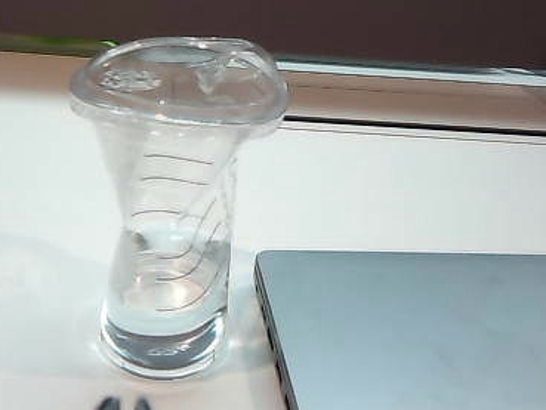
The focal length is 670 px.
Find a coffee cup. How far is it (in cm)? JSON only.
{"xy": [175, 206], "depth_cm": 28.6}
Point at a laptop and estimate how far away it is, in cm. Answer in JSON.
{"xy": [475, 367], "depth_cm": 31.4}
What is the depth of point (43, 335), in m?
0.341
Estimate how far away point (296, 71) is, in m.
0.729
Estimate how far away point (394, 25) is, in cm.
69.6
